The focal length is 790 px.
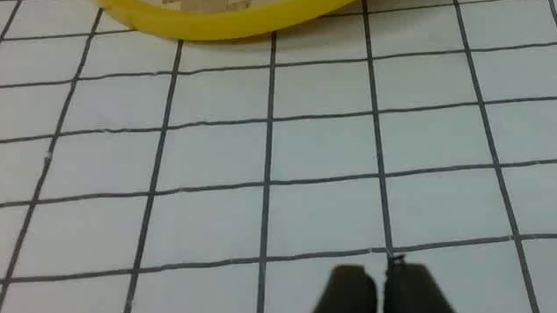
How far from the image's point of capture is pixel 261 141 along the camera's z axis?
353mm

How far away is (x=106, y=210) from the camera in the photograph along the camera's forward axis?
33.5 cm

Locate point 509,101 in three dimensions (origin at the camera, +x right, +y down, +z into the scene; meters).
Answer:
(0.104, -0.025, 0.349)

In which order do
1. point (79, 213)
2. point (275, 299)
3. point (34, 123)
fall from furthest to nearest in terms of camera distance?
point (34, 123)
point (79, 213)
point (275, 299)

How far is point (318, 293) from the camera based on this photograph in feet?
0.95

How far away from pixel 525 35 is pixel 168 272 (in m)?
0.21

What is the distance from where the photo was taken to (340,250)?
0.993 ft

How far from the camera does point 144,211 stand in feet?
1.09

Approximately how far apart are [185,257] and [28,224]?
0.07 meters

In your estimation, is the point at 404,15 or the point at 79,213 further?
the point at 404,15

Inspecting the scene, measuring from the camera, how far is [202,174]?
0.34 meters

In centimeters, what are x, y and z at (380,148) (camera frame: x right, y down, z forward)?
(4.4, -0.4, 33.9)

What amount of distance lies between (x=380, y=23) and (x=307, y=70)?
51mm

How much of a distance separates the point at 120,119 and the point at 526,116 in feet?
0.61

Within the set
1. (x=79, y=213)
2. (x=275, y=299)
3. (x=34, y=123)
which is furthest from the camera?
(x=34, y=123)

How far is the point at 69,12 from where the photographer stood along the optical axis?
0.45 metres

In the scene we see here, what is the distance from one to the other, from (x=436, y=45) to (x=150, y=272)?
0.579ft

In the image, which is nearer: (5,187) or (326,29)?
(5,187)

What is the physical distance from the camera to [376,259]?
29.7cm

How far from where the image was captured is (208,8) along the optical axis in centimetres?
41.2

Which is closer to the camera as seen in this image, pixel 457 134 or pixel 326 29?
pixel 457 134

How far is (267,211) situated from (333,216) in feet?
0.09

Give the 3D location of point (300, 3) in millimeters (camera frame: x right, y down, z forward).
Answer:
(10, -73, 374)
